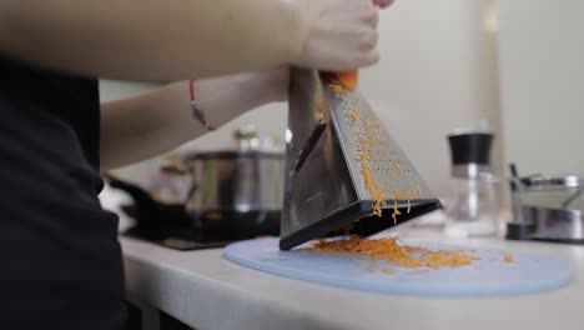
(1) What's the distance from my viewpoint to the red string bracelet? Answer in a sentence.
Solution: I'd estimate 28.4 inches.
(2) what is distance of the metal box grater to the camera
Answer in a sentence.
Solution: I'd estimate 23.3 inches.
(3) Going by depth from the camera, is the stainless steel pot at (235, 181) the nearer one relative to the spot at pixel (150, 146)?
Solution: No
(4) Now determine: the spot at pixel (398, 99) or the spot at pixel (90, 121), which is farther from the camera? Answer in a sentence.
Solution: It would be the spot at pixel (398, 99).
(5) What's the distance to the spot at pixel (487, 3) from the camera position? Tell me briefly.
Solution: Somewhere near 44.8 inches.
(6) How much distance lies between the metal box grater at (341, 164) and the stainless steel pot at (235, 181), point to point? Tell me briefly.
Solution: Straight line: 18.6 inches.
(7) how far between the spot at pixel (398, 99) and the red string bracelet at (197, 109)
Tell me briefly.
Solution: Around 25.5 inches.
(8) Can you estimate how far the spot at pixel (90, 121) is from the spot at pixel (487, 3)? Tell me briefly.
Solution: Best guess: 33.6 inches.
